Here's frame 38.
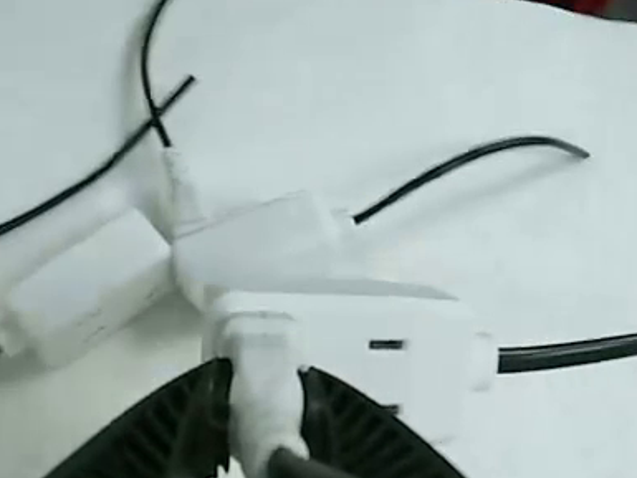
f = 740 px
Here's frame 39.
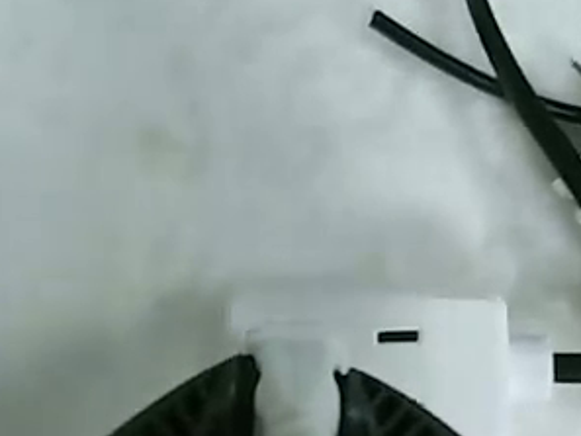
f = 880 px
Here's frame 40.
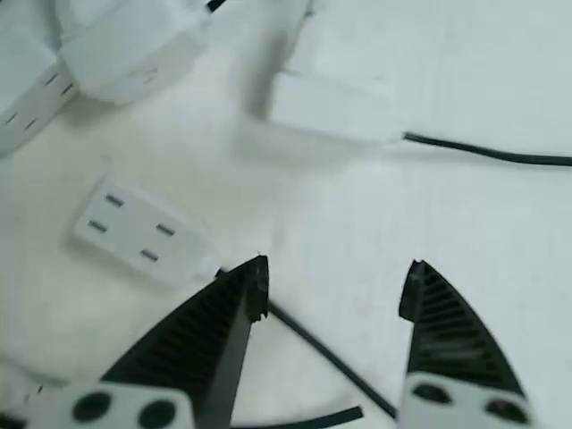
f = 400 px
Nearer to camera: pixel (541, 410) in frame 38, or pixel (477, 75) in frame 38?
pixel (541, 410) in frame 38
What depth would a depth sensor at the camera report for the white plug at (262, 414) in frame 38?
0.114 metres
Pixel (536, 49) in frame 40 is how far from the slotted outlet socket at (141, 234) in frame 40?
0.205 metres
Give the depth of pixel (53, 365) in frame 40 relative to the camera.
0.171 metres
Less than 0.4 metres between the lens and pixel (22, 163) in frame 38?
yes
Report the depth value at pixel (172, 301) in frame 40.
0.176 metres
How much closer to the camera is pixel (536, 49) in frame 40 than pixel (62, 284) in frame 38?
0.036 metres
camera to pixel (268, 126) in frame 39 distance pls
0.171 metres
